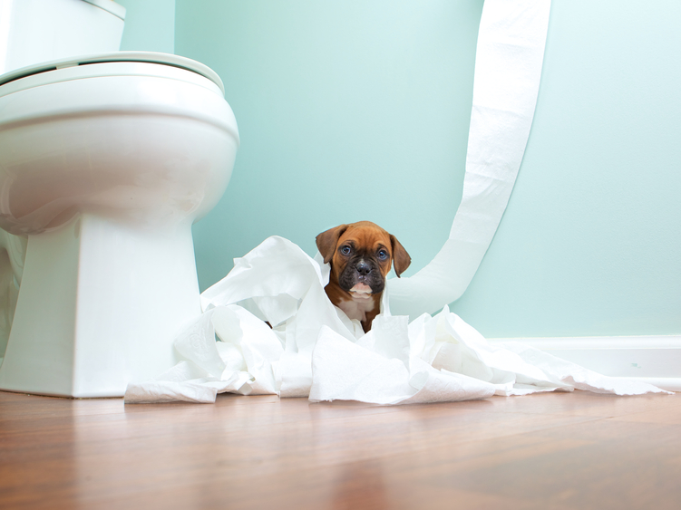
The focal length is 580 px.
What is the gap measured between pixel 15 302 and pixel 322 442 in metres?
1.09

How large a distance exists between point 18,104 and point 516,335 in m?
1.05

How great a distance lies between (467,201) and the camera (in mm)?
1222

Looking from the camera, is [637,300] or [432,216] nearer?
[637,300]

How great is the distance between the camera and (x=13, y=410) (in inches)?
31.6

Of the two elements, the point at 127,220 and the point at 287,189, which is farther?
the point at 287,189

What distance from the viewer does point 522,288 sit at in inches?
48.4

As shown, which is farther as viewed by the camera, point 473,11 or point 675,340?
point 473,11

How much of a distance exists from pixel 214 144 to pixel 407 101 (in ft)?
1.86

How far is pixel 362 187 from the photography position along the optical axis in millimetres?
1517

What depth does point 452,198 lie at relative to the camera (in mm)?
1340

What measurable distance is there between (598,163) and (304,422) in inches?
33.0

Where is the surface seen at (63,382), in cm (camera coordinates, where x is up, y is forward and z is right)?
(-22, 102, -47)

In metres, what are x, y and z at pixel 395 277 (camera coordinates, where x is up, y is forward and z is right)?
(-0.06, 1.41, 0.14)

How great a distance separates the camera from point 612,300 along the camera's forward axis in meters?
1.11

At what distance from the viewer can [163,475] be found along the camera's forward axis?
1.33 ft

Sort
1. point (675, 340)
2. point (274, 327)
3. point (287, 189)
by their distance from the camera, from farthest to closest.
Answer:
1. point (287, 189)
2. point (274, 327)
3. point (675, 340)

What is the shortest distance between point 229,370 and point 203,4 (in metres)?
1.51

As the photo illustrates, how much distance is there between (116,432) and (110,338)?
473mm

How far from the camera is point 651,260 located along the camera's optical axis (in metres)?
1.06

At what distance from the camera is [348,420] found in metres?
0.65

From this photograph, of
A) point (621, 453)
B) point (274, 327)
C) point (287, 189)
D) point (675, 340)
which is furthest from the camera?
point (287, 189)

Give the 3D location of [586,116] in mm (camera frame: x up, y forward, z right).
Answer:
(287, 1167, 509)
